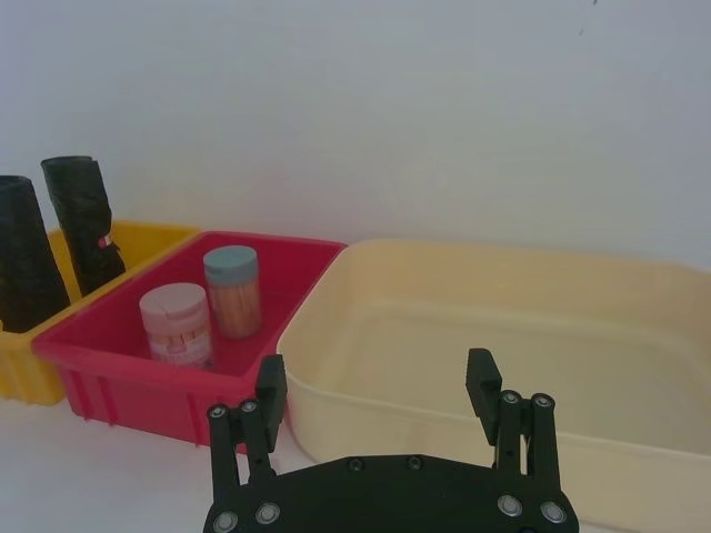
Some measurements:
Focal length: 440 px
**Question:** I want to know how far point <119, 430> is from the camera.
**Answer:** It's 32.8 centimetres away.

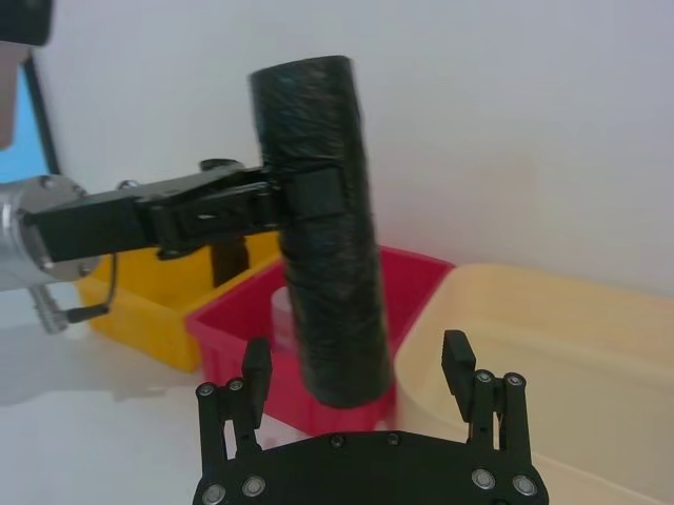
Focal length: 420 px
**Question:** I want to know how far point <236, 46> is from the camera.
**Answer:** It's 57.1 centimetres away.

